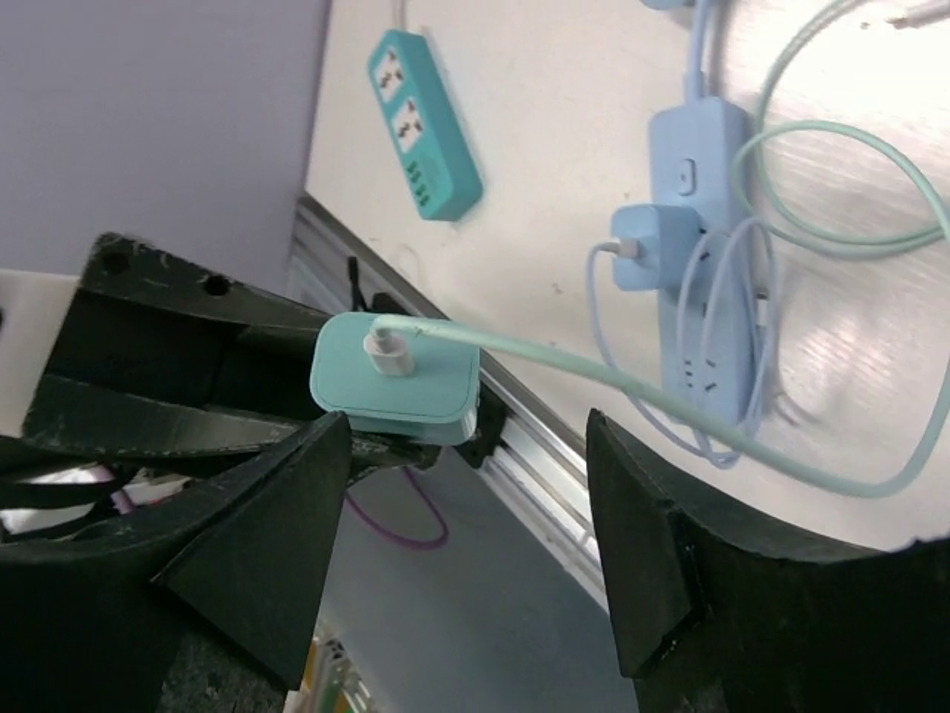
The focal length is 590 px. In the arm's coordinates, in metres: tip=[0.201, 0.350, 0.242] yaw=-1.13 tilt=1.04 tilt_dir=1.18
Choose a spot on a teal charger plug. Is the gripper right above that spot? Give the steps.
Teal charger plug: at (431, 404)
Spot straight below the gripper: (465, 425)
Gap right in the image ≈ -0.005 m
Gap up in the image ≈ 0.006 m
Image right, in the arm's axes = (cos(yaw), sin(yaw)) = (cos(-1.13), sin(-1.13)) = (0.427, -0.904)
Image up, in the arm's axes = (-sin(yaw), cos(yaw)) = (0.904, 0.427)
Move = gap right × image right + gap up × image up = -0.005 × (0.427, -0.904) + 0.006 × (0.904, 0.427) = (0.003, 0.007) m
New position = tip + move = (0.201, 0.350) + (0.003, 0.007) = (0.204, 0.357) m
Distance to move = √(0.003² + 0.007²) = 0.008 m
Lined up (within 0.02 m)? 0.008 < 0.02, so yes
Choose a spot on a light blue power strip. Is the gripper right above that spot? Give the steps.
Light blue power strip: at (423, 127)
Spot straight below the gripper: (465, 425)
Gap right in the image ≈ -0.285 m
Gap up in the image ≈ 0.136 m
Image right, in the arm's axes = (cos(yaw), sin(yaw)) = (cos(-1.13), sin(-1.13)) = (0.427, -0.904)
Image up, in the arm's axes = (-sin(yaw), cos(yaw)) = (0.904, 0.427)
Move = gap right × image right + gap up × image up = -0.285 × (0.427, -0.904) + 0.136 × (0.904, 0.427) = (0.001, 0.316) m
New position = tip + move = (0.201, 0.350) + (0.001, 0.316) = (0.202, 0.666) m
Distance to move = √(0.001² + 0.316²) = 0.316 m
Lined up (within 0.02 m)? 0.316 ≥ 0.02, so no
